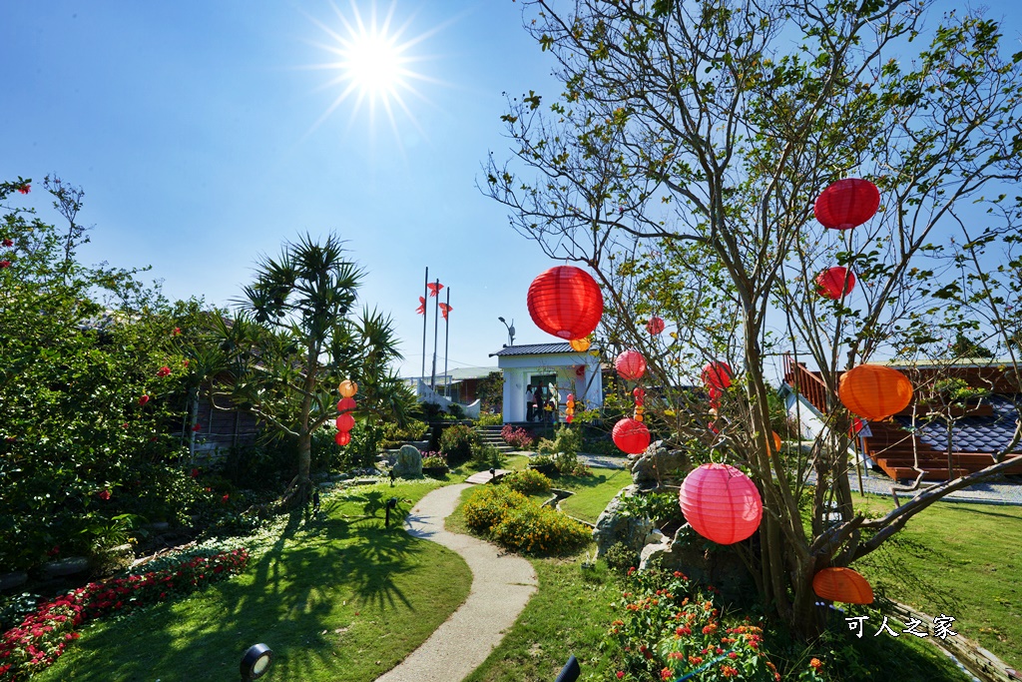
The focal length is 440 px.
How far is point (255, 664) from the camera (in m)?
2.430
